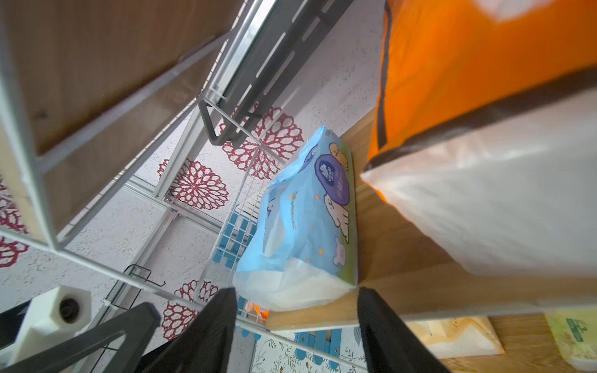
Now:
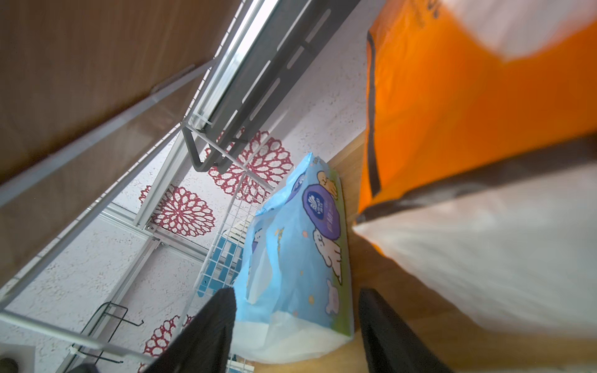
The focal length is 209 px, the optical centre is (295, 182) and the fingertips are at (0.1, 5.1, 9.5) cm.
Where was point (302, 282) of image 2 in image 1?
[313, 236]
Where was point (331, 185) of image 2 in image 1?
[342, 157]
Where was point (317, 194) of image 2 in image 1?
[329, 163]
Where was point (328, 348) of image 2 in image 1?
[334, 296]
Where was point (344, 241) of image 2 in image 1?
[352, 207]
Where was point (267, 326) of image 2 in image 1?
[281, 273]
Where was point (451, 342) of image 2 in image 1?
[444, 287]
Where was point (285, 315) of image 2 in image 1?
[298, 261]
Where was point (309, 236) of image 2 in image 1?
[320, 199]
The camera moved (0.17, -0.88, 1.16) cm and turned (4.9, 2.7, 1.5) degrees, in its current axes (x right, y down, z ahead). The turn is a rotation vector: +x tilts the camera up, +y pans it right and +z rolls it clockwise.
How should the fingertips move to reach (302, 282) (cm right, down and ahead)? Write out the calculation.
In image 1: (313, 236)
Lens distortion: small, but non-square pixels can throw off triangulation
Estimated depth ≈ 10.9 cm
Right of the camera ≈ 0.3 cm
Down from the camera ≈ 4.8 cm
From the fingertips = (right, down, depth) - fingertips = (0.3, 4.8, 10.9) - (0.1, 5.1, 9.5) = (0.2, -0.3, 1.4) cm
If I closed now, would that point be between the fingertips? maybe
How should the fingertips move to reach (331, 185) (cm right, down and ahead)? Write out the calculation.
In image 1: (342, 157)
Lens distortion: small, but non-square pixels can throw off triangulation
Estimated depth ≈ 18.2 cm
Right of the camera = (x - centre x) * depth / focal length = (331 - 295) * 18.2 / 209 = 3.1 cm
Down from the camera = (y - centre y) * depth / focal length = (185 - 182) * 18.2 / 209 = 0.3 cm
From the fingertips = (right, down, depth) - fingertips = (3.1, 0.3, 18.2) - (0.1, 5.1, 9.5) = (3.0, -4.8, 8.7) cm
If I closed now, would that point be between the fingertips? no
